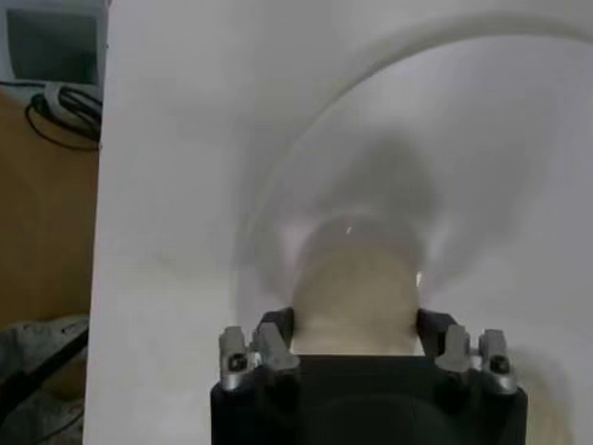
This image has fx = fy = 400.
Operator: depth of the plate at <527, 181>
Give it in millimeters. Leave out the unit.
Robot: 231
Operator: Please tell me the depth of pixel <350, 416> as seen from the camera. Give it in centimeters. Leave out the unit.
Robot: 12.9
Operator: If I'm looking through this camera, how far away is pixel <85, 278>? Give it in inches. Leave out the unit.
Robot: 42.4
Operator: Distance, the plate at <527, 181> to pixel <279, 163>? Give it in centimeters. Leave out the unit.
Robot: 15.3
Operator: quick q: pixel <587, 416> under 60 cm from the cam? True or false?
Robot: true
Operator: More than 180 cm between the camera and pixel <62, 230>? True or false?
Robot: false
